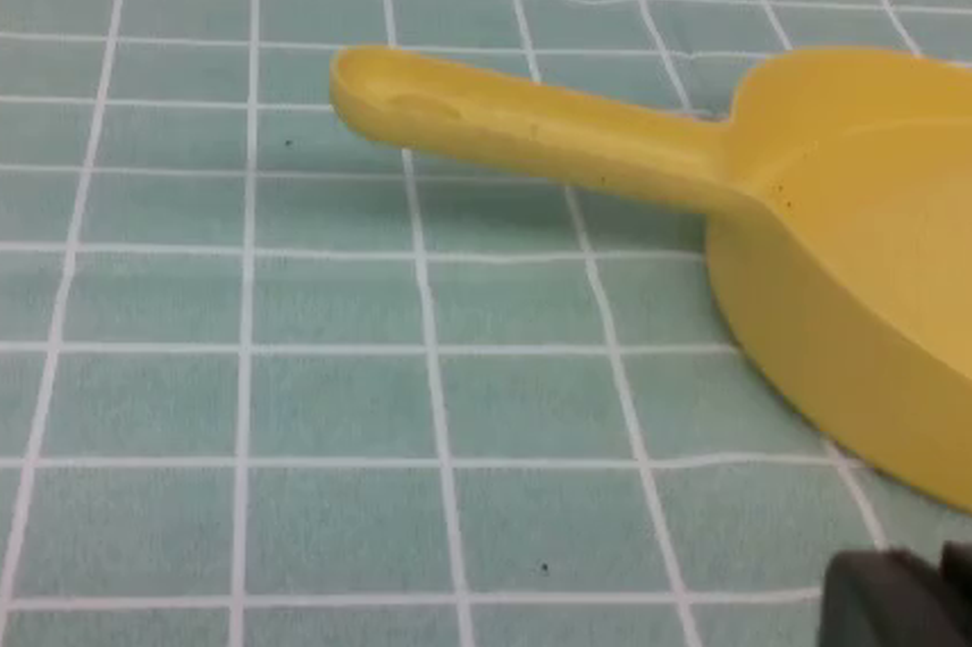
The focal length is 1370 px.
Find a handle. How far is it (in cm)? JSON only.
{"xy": [398, 98], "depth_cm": 33.8}
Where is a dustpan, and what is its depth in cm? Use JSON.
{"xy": [918, 216], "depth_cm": 42.1}
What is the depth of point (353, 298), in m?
0.377
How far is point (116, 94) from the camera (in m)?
0.449
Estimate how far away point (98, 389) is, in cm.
34.4
